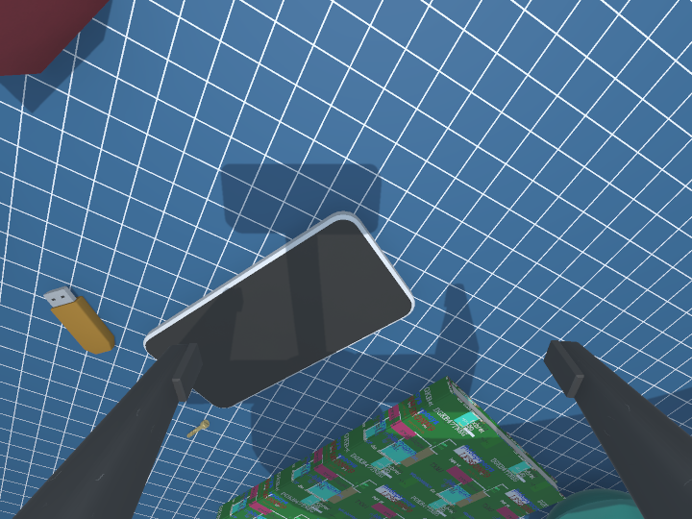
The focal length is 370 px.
**how far away is the phone at (288, 310) from the book at (408, 469)
Reply in plain English.**
The book at (408, 469) and the phone at (288, 310) are 0.165 m apart.

**Straight-line distance, the bowl at (596, 509) to the plug at (81, 320)? Reply in plain English.**
A string stretched from the bowl at (596, 509) to the plug at (81, 320) would measure 0.432 m.

**Is the bolt at (202, 426) or point (199, 42) the nearer one? Reply in plain English.**
Of the bolt at (202, 426) and point (199, 42), the shallower in depth is point (199, 42).

**Please compute the straight-line distance between point (343, 165) and the bolt at (202, 426). Reply in plain English.**
The bolt at (202, 426) lies at a distance from point (343, 165) of about 0.213 m.

**Tell me whether the plug at (81, 320) is closer to the camera than the book at (408, 469).**
Yes

**Work out how far the phone at (288, 310) is from the camera's viewpoint. Reply in plain English.**
Looking through the camera, the phone at (288, 310) is about 0.213 m away.

**Which one's nearer, point (334, 358) or point (24, 464)? Reply in plain English.**
Measured from the camera, the closer of point (334, 358) and point (24, 464) is point (334, 358).

**How far from point (64, 428) is point (199, 42)? Reply in plain English.**
The distance of point (199, 42) from point (64, 428) is about 0.288 m.

